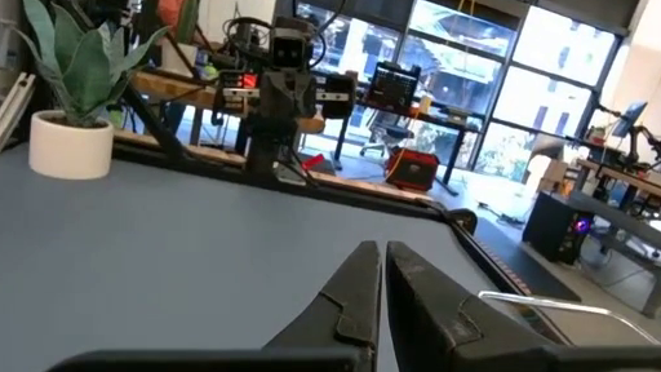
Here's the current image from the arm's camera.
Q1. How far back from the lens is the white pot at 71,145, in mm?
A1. That's 575 mm.

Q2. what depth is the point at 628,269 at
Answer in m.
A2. 3.158 m.

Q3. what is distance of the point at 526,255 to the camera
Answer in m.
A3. That's 3.307 m.

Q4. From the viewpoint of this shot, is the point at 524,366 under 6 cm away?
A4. Yes.

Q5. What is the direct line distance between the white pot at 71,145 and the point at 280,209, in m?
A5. I'd say 0.297 m.

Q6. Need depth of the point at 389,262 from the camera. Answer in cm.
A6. 9.4 cm or so.

